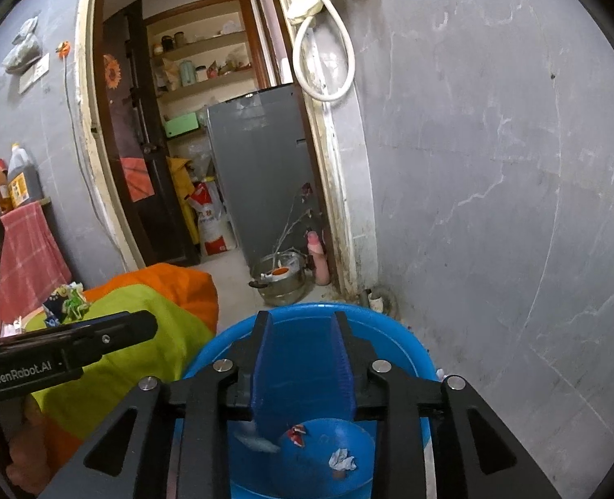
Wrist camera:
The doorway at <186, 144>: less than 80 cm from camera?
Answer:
No.
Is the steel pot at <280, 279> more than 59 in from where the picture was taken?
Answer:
No.
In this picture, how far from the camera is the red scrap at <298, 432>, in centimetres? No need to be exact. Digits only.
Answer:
38
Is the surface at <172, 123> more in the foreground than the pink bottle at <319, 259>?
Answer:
No.
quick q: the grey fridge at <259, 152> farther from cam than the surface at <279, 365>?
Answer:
Yes.
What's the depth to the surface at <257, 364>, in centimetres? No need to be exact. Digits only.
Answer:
8
